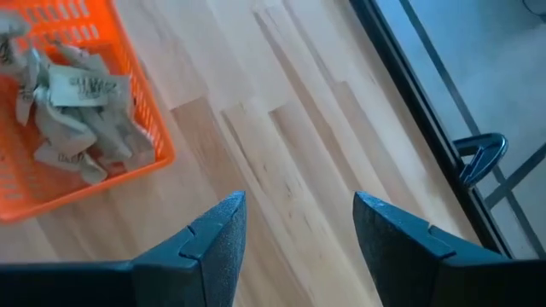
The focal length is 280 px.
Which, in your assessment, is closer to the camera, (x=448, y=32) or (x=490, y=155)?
(x=490, y=155)

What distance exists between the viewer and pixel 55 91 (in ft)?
0.68

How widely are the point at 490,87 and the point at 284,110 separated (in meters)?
1.92

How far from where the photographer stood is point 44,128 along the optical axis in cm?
21.9

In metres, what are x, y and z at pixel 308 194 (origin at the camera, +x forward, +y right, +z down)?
(0.304, 0.034, 0.042)

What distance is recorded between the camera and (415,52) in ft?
5.05

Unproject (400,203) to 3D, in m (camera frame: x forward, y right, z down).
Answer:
(0.342, 0.152, 0.059)

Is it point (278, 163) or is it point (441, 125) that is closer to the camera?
point (278, 163)

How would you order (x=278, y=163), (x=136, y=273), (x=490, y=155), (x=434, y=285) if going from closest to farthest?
1. (x=136, y=273)
2. (x=434, y=285)
3. (x=278, y=163)
4. (x=490, y=155)

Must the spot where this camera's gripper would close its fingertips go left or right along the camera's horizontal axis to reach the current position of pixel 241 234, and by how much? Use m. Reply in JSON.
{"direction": "left", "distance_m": 0.023}

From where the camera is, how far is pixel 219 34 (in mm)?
302

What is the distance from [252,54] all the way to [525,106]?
217.9 centimetres

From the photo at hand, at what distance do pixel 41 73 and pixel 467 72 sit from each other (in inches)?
78.37

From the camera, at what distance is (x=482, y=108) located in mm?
1629

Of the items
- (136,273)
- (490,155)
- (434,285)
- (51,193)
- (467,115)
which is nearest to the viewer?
(136,273)

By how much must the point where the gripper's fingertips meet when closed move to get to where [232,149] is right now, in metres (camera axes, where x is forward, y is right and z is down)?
(0.175, -0.057, -0.025)

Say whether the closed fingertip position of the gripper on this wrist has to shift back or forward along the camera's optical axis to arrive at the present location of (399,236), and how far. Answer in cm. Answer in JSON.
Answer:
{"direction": "back", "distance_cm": 3.6}

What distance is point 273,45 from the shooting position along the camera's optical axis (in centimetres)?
32.2

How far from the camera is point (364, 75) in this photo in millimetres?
359

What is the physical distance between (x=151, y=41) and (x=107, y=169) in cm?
13.3

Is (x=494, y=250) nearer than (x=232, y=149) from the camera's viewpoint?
No

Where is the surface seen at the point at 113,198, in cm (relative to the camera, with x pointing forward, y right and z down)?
(24.2, -14.4, 3.7)

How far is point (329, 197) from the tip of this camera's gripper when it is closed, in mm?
210

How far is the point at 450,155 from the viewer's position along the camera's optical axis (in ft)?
1.19

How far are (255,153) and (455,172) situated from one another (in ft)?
0.88

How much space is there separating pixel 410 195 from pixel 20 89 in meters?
0.40

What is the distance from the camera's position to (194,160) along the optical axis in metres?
0.27
